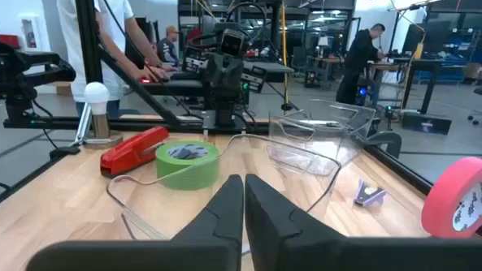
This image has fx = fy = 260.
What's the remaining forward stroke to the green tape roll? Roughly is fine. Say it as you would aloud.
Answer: Three hundred sixty-six millimetres.
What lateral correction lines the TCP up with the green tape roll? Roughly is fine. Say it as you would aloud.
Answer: Eighty-seven millimetres left.
